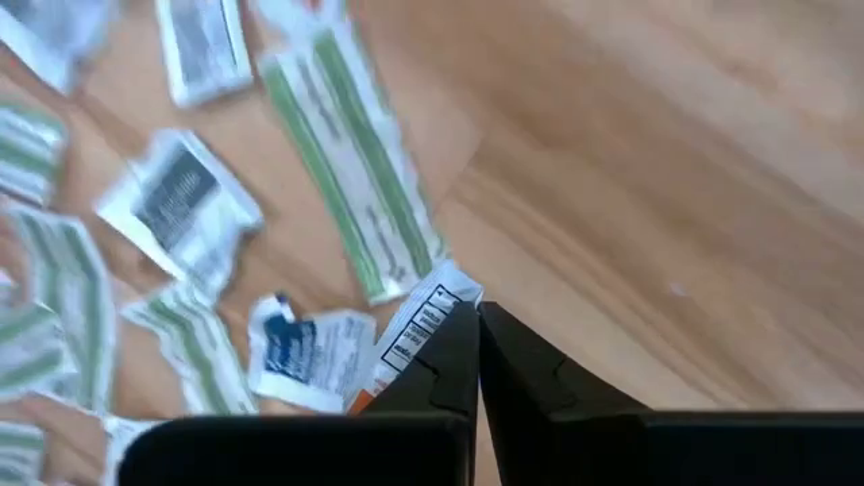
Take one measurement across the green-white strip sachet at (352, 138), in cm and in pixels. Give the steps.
Physical size ≈ 3.4 cm
Opposite edges: (304, 162), (394, 118)
Size in the image = √((394 - 304)² + (162 - 118)²) = 100 px
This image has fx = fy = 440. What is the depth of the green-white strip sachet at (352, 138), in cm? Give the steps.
Depth = focal length · physical size / size in the image = 440 · 3.4 / 100 = 15.0 cm
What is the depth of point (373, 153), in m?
0.139
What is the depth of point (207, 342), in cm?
16.8
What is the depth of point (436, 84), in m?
0.133
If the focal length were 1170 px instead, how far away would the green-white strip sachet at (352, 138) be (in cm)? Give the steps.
Depth = focal length · physical size / size in the image = 1170 · 3.4 / 100 = 39.8 cm
